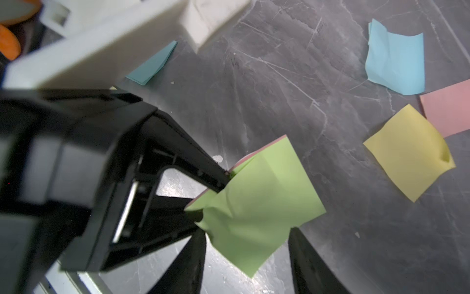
If you flipped this picture across its horizontal axis, on which side of the green page located at (237, 228) would the blue page located at (395, 57) be: right or left?
=> Right.
A mislabeled point sits on the green page located at (237, 228) although it was supposed to mark the blue page located at (395, 57). Is the mistake an offset to the left or right?
=> Left.
Which of the green page located at (237, 228) or the blue page located at (395, 57) could the wrist camera touch with a longer straight move?
=> The blue page.
If you pan a magnifier downward starting at the photo's top edge, which of the blue page located at (395, 57) or the green page located at (237, 228) does it pass over first?
=> The blue page.
If the photo were rotated 90 degrees clockwise, which would be further left: the blue page located at (395, 57) or the green page located at (237, 228)?
=> The green page.
